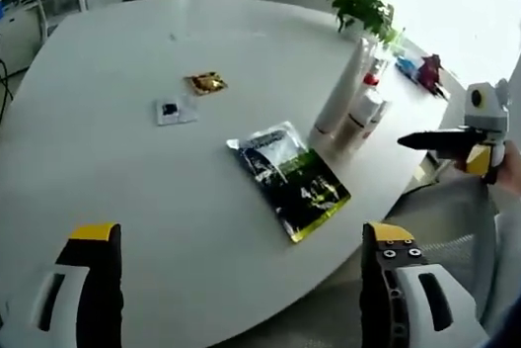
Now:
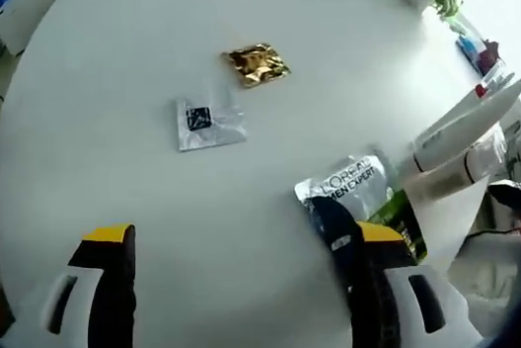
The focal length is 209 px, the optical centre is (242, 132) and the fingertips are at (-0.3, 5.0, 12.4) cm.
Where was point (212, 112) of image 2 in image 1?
[178, 106]
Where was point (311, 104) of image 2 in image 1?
[242, 103]
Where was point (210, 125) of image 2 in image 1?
[177, 111]
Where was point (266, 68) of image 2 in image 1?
[213, 85]
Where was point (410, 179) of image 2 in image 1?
[319, 142]
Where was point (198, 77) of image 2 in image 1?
[169, 89]
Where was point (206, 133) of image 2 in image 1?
[174, 116]
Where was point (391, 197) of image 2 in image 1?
[302, 152]
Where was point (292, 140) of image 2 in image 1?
[228, 120]
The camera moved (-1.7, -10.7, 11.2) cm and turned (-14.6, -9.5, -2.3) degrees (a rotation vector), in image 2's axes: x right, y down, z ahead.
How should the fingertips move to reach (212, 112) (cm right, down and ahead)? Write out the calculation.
In image 1: (178, 106)
Lens distortion: small
With the camera's turn undone = (178, 106) rotated by (14.6, 9.5, 2.3) degrees = (214, 49)
Parallax in y = 49 - 112 = -63 px
Pixels from centre = 49 - 132 = -83 px
Depth = (focal length × move down - pixels from centre × move ahead) / parallax = (209 × (-10.7) - (-83) × 11.2) / (-63) = (-2236.3 - (-929.6)) / (-63) = -1306.7 / (-63) = 20.7 cm
Right of the camera = (x - centre x) × depth / focal length = (212 - 242) × 20.7 / 209 = -3.0 cm
Down from the camera = (y - centre y) × depth / focal length = (112 - 132) × 20.7 / 209 = -2.0 cm
From the fingertips = (right, down, depth) - fingertips = (-3.0, -2.0, 20.7) - (-0.3, 5.0, 12.4) = (-2.7, -7.0, 8.3) cm
Would closing now pinch that exact spot? no
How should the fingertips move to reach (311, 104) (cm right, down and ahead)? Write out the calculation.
In image 1: (242, 103)
Lens distortion: small
With the camera's turn undone = (242, 103) rotated by (14.6, 9.5, 2.3) degrees = (281, 45)
Parallax in y = 45 - 104 = -59 px
Pixels from centre = 45 - 132 = -87 px
Depth = (focal length × move down - pixels from centre × move ahead) / parallax = (209 × (-10.7) - (-87) × 11.2) / (-59) = (-2236.3 - (-974.4)) / (-59) = -1261.9 / (-59) = 21.4 cm
Right of the camera ≈ 7.4 cm
Down from the camera ≈ -3.0 cm
From the fingertips = (right, down, depth) - fingertips = (7.4, -3.0, 21.4) - (-0.3, 5.0, 12.4) = (7.7, -8.0, 9.0) cm
Would closing now pinch that exact spot? no
